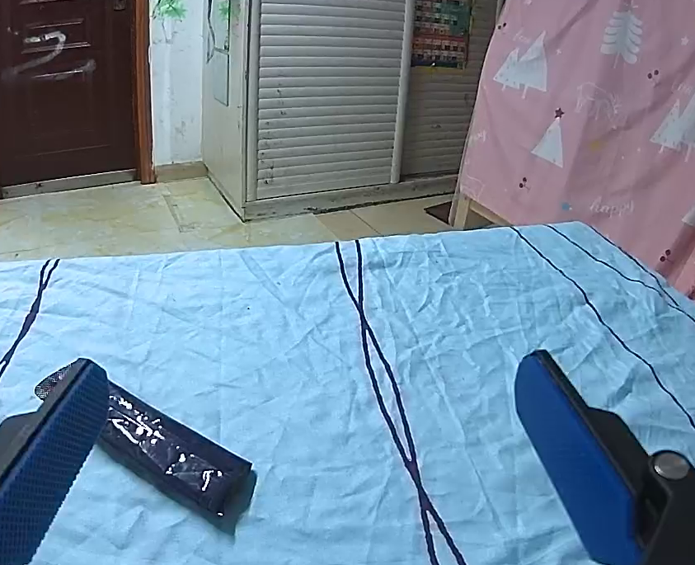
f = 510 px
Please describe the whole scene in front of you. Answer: My two blue-padded gripper fingers reach over a wrinkled light blue cloth crossed by dark lines, with a shiny dark packet lying near the left finger. Beyond the cloth are a tiled floor, a dark reddish-brown door and a pale slatted cabinet. On the right hangs a pink fabric printed with white trees and other small designs.
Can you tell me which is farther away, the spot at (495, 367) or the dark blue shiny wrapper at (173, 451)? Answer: The spot at (495, 367)
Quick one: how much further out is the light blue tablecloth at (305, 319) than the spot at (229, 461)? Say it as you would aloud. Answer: Four inches
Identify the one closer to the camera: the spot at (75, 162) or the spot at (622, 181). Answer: The spot at (622, 181)
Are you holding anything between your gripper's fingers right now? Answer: No, nothing is gripped.
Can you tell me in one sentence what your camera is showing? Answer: A dark, shiny packet lies on a light blue cloth with dark wavy lines, between two blue gripper fingers, with a room visible behind.
